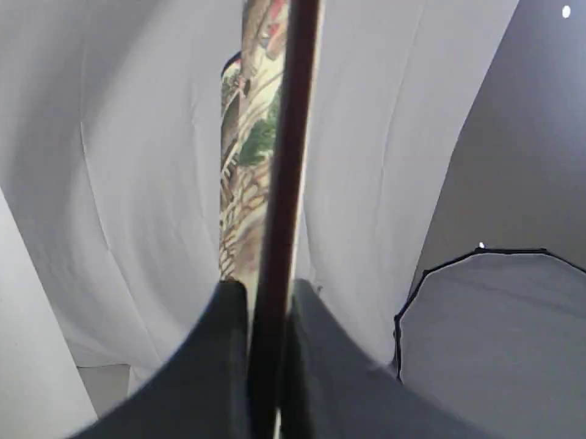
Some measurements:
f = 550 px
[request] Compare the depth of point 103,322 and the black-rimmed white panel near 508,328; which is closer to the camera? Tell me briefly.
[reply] Point 103,322, by the look of it.
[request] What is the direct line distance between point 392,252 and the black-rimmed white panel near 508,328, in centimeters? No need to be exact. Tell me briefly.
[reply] Around 114 cm, point to point.
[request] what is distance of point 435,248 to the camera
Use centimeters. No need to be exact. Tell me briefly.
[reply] Its depth is about 246 cm.
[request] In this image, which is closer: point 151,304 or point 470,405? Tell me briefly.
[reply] Point 151,304.
